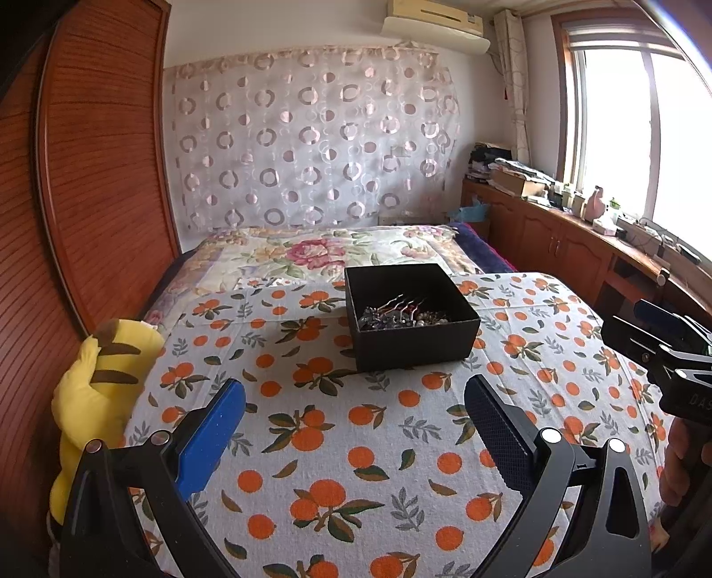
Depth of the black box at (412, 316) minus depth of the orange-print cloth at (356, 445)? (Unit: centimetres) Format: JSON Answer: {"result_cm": 9.4}
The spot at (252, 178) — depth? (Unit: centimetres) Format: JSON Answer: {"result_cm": 183.0}
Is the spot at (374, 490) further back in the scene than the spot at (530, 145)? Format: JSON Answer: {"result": false}
